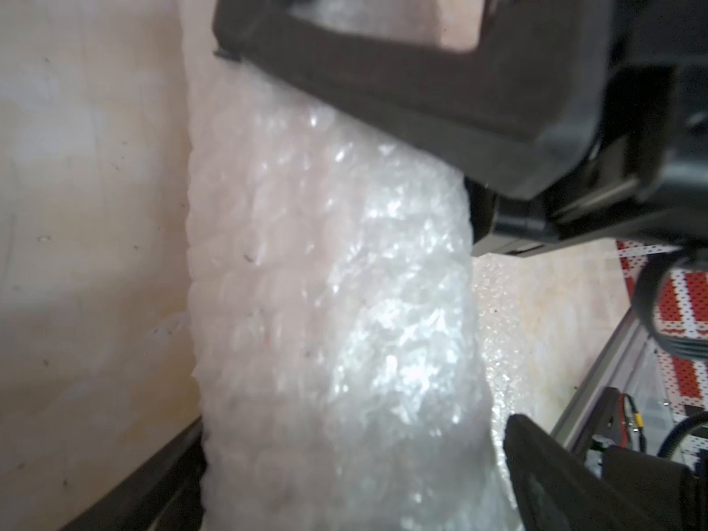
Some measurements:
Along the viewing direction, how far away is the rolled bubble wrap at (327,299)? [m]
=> 0.062
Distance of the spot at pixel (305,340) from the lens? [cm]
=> 6.3
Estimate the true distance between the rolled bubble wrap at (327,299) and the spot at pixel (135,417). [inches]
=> 3.4
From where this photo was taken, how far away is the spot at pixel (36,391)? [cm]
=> 9.0
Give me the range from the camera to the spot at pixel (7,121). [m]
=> 0.091
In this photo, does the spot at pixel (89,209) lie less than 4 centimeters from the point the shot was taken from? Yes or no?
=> no
